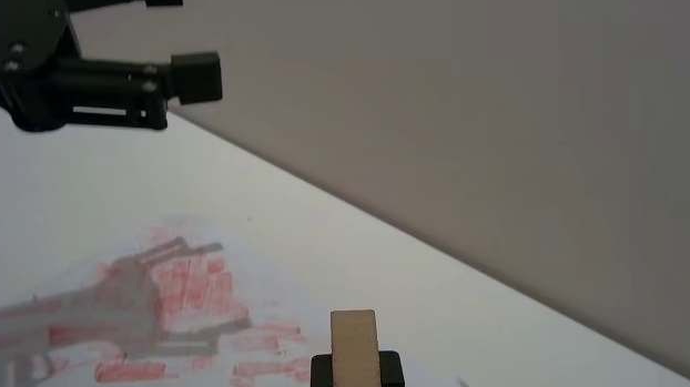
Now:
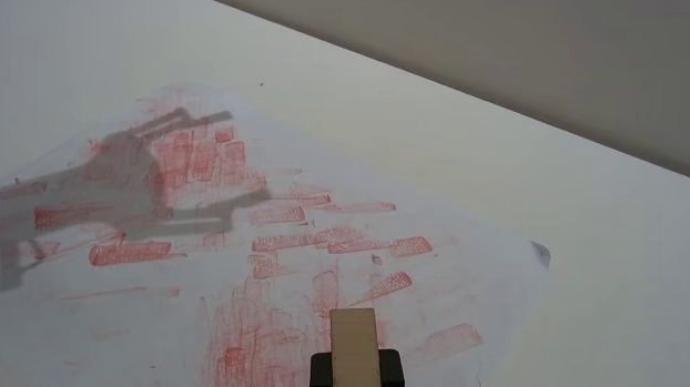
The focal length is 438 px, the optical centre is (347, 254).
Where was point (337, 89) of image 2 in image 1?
[312, 229]
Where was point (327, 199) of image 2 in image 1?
[297, 330]
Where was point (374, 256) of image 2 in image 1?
hidden
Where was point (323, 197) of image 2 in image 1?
[294, 329]
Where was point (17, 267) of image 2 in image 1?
[30, 380]
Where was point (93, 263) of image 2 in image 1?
[97, 379]
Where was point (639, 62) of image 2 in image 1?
[544, 236]
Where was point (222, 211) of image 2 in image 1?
[210, 336]
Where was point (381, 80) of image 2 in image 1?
[348, 222]
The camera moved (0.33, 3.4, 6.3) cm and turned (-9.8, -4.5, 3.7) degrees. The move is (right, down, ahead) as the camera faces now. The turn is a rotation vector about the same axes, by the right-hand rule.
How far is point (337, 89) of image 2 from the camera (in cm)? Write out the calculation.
Match in image 1: (312, 229)
Lens distortion: small
With the camera's turn undone = (312, 229) rotated by (9.8, 4.5, -3.7) degrees = (342, 154)
Shift in y = 154 - 89 = 65 px
Pixels from centre = 154 - 254 = -100 px
Depth = (focal length × move down - pixels from centre × move ahead) / shift = (438 × 3.4 - (-100) × 6.3) / 65 = (1489.2 - (-630)) / 65 = 2119.2 / 65 = 32.6 cm
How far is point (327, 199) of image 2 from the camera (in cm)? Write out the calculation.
Match in image 1: (297, 330)
Lens distortion: small
With the camera's turn undone = (297, 330) rotated by (9.8, 4.5, -3.7) degrees = (335, 256)
Shift in y = 256 - 199 = 57 px
Pixels from centre = 256 - 254 = 2 px
Depth = (focal length × move down - pixels from centre × move ahead) / shift = (438 × 3.4 - 2 × 6.3) / 57 = (1489.2 - 12.6) / 57 = 1476.6 / 57 = 25.9 cm
